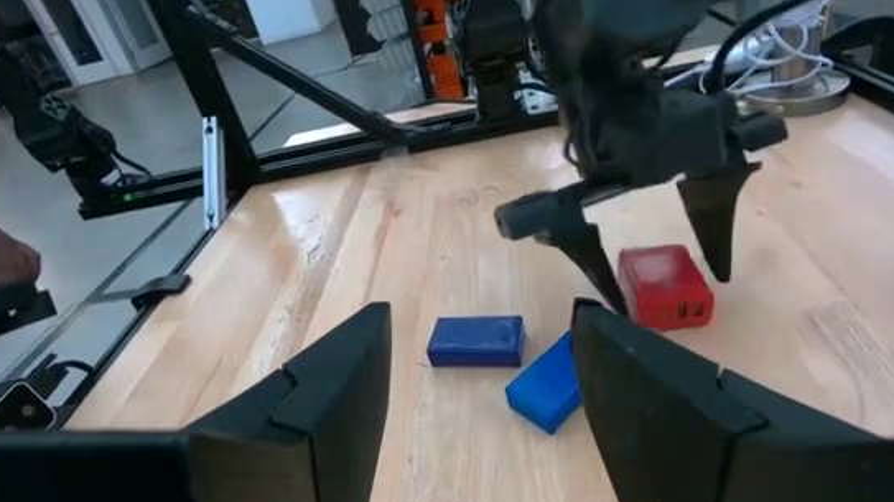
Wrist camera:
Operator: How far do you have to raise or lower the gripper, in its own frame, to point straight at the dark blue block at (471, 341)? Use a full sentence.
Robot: The up/down offset of the dark blue block at (471, 341) from the tool axis, in the gripper frame, is 13.6 cm down.
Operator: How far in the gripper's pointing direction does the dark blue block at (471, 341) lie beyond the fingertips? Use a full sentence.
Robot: The along-axis distance from the fingertips to the dark blue block at (471, 341) works out to 21.1 cm.
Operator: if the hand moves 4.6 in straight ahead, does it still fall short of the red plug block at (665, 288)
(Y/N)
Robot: Y.
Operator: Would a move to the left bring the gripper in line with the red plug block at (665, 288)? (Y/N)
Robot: N.
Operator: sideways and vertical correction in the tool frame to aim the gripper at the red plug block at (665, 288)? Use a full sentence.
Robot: To line the gripper up with the red plug block at (665, 288) in its own frame, it should move 13.9 cm right and 9.4 cm down.
